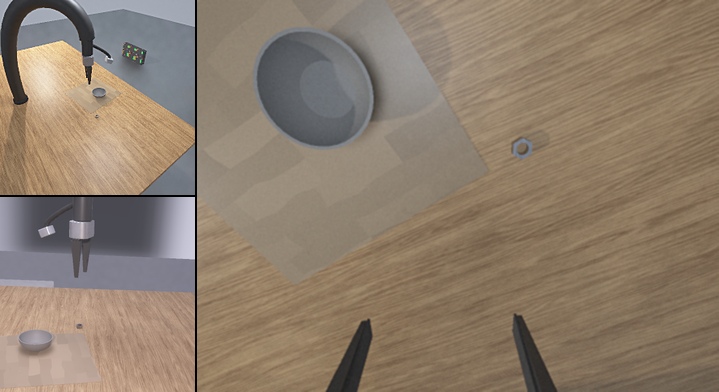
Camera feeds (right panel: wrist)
Prompt: Are my fingertips within 0.11 m of the nut?
Response: Nope.

Prompt: Where does the bowl sit laterally compared with the fingertips (m)?
Response: 0.121 m to the left.

Prompt: Looking down the gripper's axis, how far ahead of the tips is the bowl (m)?
Response: 0.196 m.

Prompt: Robot, how far up or down in your own frame do you need to shift to line up with the bowl (m)?
Response: 0.090 m up.

